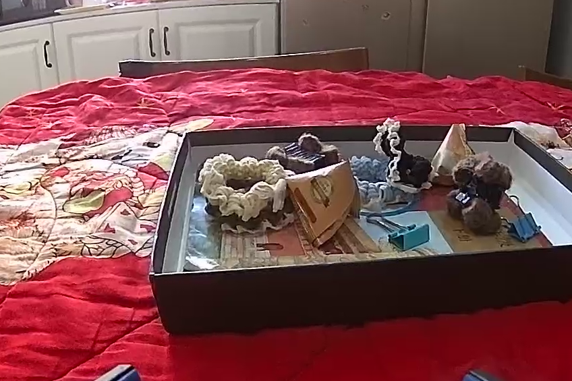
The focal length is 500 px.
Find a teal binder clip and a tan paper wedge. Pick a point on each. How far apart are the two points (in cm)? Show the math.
Teal binder clip: pixel (411, 235), depth ~ 33.8 cm
Tan paper wedge: pixel (326, 199), depth ~ 33.2 cm
Difference in the image plane ~ 6.2 cm
Depth difference = 33.8 - 33.2 = 0.6 cm
Total distance = sqrt(difference in the image plane**2 + depth difference**2) = sqrt(6.2**2 + 0.6**2) = 6.2 cm
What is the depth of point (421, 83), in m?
0.712
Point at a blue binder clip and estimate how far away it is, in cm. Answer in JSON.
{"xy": [525, 228], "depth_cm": 35.5}
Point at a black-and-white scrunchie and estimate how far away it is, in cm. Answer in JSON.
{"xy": [394, 145], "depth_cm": 36.6}
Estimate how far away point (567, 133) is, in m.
0.573
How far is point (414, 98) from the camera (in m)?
0.669
